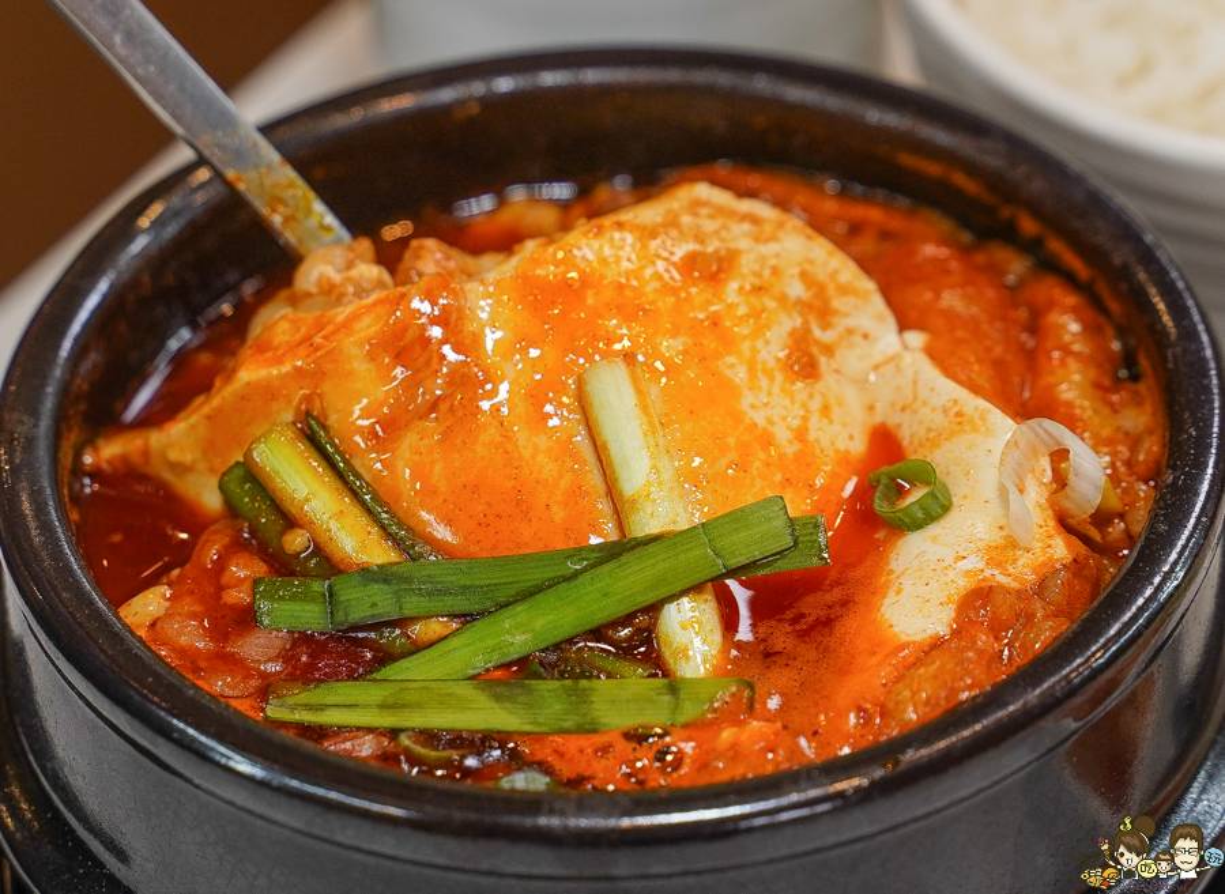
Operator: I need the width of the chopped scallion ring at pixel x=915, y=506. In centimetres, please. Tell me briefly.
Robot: The chopped scallion ring at pixel x=915, y=506 measures 0.8 cm across.
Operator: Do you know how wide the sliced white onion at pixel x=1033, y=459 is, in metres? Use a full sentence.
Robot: The span of the sliced white onion at pixel x=1033, y=459 from edge to edge is 0.012 m.
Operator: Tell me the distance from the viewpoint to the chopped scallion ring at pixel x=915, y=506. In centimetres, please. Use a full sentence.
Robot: The estimated depth of the chopped scallion ring at pixel x=915, y=506 from the camera is 22.2 cm.
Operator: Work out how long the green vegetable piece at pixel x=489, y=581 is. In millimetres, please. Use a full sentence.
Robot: The estimated length of the green vegetable piece at pixel x=489, y=581 is 66 mm.
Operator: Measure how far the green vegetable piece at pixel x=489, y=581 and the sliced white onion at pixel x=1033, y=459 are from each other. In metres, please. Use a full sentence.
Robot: The actual distance between the green vegetable piece at pixel x=489, y=581 and the sliced white onion at pixel x=1033, y=459 is close to 0.066 m.
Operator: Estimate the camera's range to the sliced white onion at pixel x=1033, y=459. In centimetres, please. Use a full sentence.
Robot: From the lens, the sliced white onion at pixel x=1033, y=459 is about 22.2 cm away.
